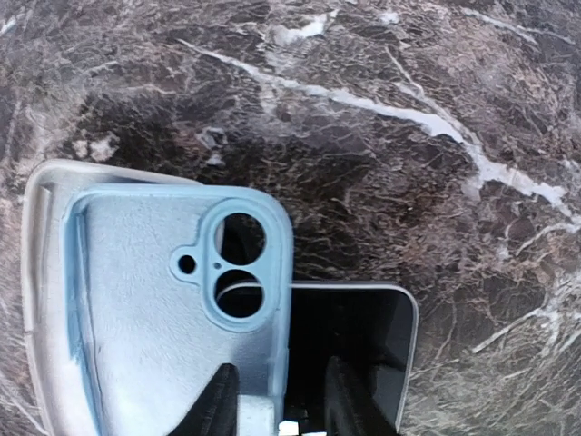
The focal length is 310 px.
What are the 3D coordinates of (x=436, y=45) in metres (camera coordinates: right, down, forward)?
(0.069, -0.078, 0.113)

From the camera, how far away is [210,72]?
12.1 centimetres

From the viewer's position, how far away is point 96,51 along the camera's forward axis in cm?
12.6

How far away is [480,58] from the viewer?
11.1cm

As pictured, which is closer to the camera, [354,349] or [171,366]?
[171,366]

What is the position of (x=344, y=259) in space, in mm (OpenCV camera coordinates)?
(24, 16, 118)

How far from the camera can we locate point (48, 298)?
0.322 ft

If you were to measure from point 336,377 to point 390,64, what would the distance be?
121 millimetres

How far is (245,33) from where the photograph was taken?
0.120m

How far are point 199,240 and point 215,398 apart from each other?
0.150 feet

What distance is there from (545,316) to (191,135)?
18.6cm

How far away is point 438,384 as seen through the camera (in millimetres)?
115

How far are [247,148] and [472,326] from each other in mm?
123

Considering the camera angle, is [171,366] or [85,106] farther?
[85,106]

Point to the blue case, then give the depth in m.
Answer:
(155, 301), 0.091 m

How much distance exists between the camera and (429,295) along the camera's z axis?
0.115 metres

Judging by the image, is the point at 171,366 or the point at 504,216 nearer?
the point at 171,366

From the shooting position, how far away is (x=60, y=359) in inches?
3.81

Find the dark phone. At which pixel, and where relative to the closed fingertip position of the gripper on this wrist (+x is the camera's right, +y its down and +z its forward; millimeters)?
[372,337], offset (36, -5, 21)
